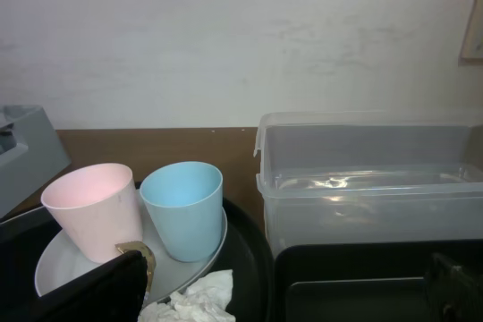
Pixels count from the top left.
* **wrist-cam gripper alignment to the black tray at x=344, y=283:** 60 millimeters to the right and 158 millimeters down
* **Camera frame vertical offset sign from the gripper's centerline for the white napkin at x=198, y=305:** down
* **the white napkin left/right from fingers:** 69 millimeters to the left
* **TCP lateral offset to the light-blue cup at x=182, y=188:** 113 millimeters to the left
* **left/right shift for the pink cup at x=110, y=207:** 161 millimeters to the left
* **viewer distance to the pink cup at x=110, y=207:** 267 millimeters
* **the white napkin approach depth from fingertips:** 90 millimeters
